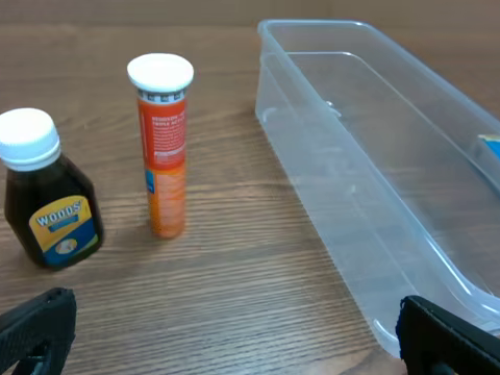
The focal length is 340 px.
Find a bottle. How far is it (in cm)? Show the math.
Pixel: (52, 213)
Endpoints: (6, 208), (75, 166)
Span in pixels = √((75 - 6)² + (208 - 166)²) = 81 px
True span ≈ 4.5 cm
Distance = focal length × true span / span in pixels = 340 × 4.5 / 81 = 18.9 cm
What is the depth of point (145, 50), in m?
0.477
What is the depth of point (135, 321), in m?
0.217
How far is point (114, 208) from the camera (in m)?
0.278
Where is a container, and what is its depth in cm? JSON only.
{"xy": [374, 128], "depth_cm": 38.3}
